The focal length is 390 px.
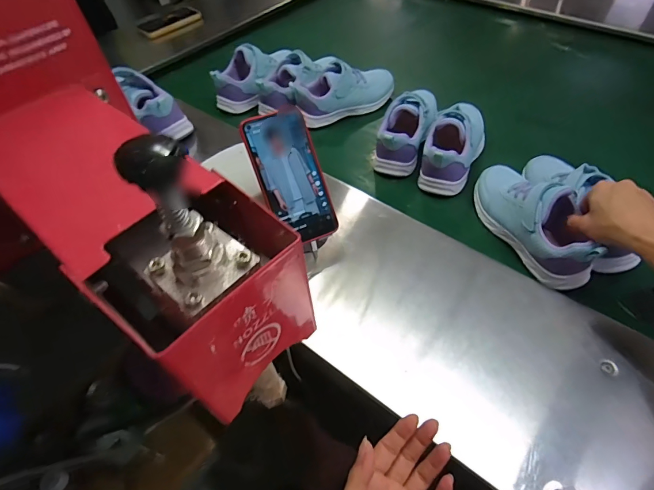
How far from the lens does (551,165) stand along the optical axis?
1.867 ft

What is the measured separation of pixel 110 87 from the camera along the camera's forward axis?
28.0 cm

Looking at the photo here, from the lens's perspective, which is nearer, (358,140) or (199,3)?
(358,140)

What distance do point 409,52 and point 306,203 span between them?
0.94 meters

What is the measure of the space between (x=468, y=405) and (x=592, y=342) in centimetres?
15.5

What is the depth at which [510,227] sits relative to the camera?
0.52m

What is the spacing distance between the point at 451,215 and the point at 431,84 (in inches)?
31.69

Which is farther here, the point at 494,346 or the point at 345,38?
the point at 345,38

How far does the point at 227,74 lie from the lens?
0.77 m

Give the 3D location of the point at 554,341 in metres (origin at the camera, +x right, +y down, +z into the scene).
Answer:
(0.257, 0.109, 0.424)

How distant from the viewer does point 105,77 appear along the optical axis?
0.28 metres

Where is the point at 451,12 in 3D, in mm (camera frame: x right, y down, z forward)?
(351, -653, 1079)

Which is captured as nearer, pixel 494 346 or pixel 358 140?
pixel 494 346

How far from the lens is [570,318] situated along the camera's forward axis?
43.2 cm

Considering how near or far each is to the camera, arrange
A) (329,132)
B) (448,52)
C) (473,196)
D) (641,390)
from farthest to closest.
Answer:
1. (448,52)
2. (329,132)
3. (473,196)
4. (641,390)

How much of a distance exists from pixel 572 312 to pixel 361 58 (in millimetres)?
1083

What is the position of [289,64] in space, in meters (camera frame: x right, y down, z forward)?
(-0.067, -0.339, 0.744)

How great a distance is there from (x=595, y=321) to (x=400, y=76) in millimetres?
1026

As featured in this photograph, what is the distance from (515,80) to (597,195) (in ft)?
2.57

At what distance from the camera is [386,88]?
2.510 feet

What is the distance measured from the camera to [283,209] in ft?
1.59

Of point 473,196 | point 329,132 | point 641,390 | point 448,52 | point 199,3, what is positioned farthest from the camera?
point 199,3

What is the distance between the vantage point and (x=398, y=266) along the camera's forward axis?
0.52 m
